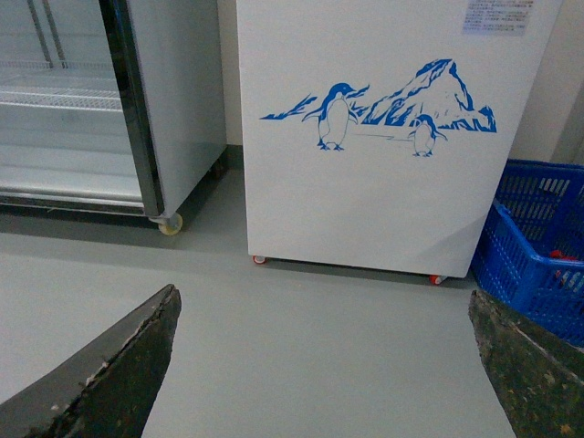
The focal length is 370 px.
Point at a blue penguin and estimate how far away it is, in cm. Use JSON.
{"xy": [424, 134], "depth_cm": 66.1}
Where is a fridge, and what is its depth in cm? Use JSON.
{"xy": [381, 107], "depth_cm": 65.0}
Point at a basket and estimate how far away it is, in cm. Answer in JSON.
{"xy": [536, 214], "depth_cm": 93.3}
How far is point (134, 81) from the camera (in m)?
0.695
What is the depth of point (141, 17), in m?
0.679
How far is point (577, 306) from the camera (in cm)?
68.5
